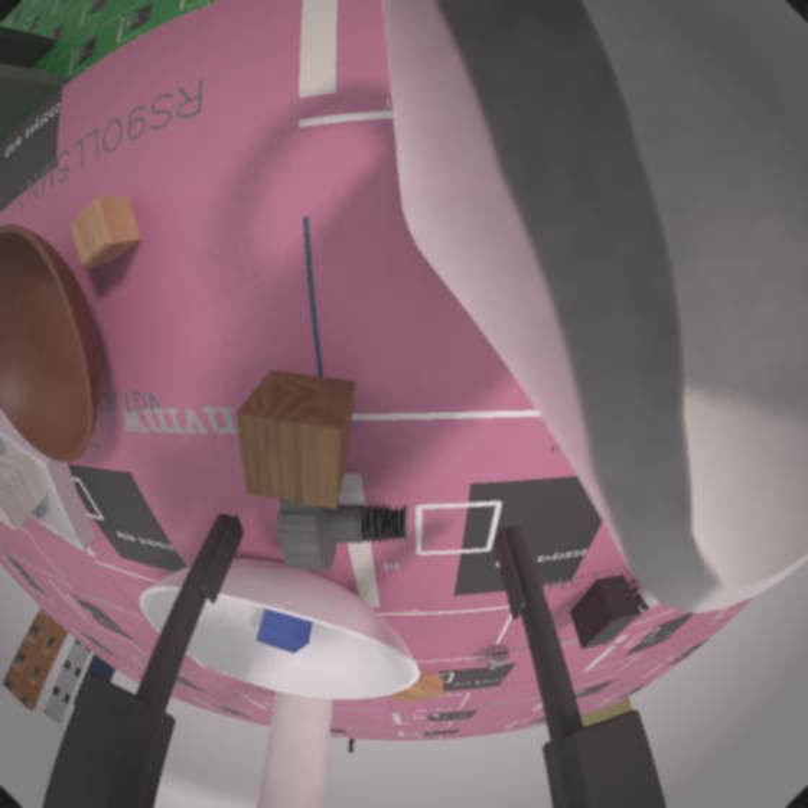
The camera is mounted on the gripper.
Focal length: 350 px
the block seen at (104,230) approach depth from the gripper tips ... 1.0 centimeters
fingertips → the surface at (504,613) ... 15.9 centimeters
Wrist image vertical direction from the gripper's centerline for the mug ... Up
